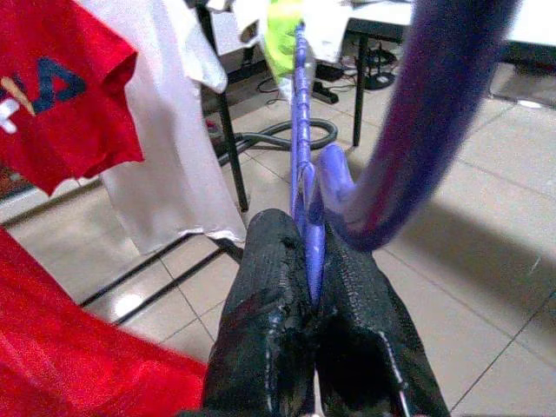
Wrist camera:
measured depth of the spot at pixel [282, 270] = 2.5 inches
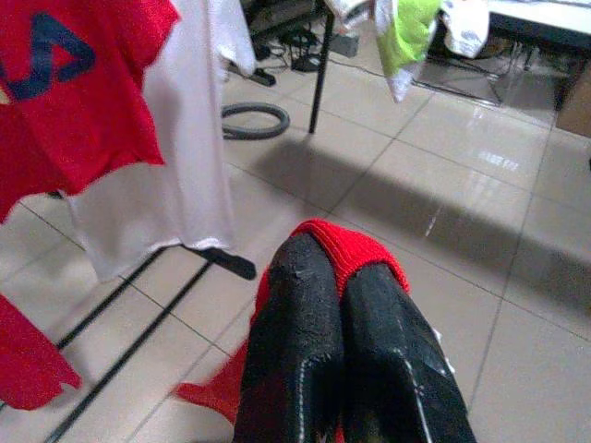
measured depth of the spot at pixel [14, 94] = 17.7 inches
